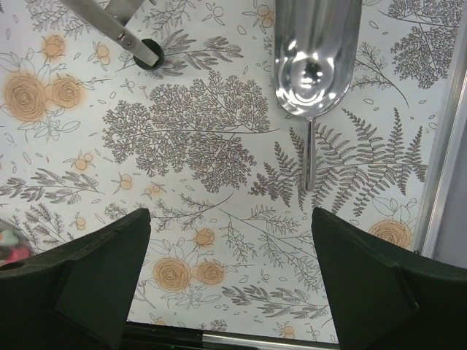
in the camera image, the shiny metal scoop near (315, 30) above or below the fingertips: Above
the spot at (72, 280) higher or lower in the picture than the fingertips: Lower
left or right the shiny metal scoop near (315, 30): Right
